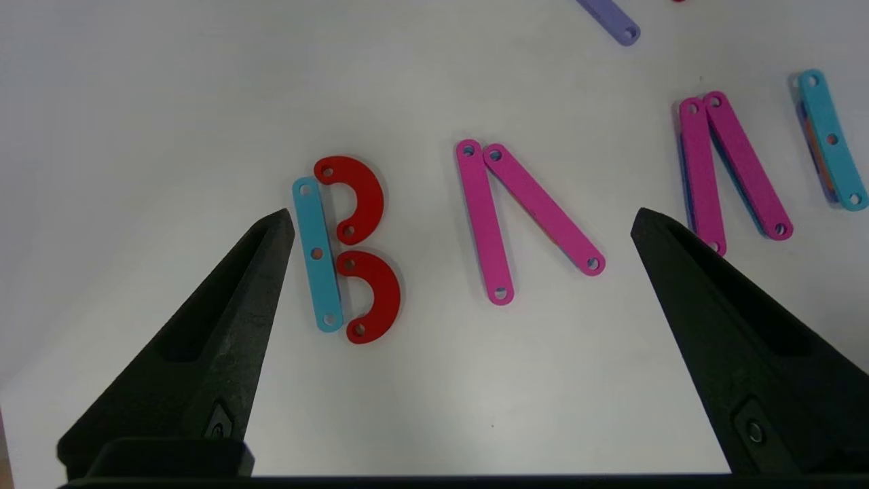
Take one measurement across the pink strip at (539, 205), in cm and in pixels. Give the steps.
Real size ≈ 13.1 cm
Edges: (487, 147), (600, 272)
Size in pixels = √((600 - 487)² + (272 - 147)²) = 169 px
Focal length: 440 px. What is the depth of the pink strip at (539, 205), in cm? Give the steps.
Depth = focal length × real size / size in pixels = 440 × 13.1 / 169 = 34.1 cm
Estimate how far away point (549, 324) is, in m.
0.341
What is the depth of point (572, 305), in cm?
34.2
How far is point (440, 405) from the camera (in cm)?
33.3
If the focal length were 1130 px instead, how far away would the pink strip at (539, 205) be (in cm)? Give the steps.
Depth = focal length × real size / size in pixels = 1130 × 13.1 / 169 = 87.6 cm
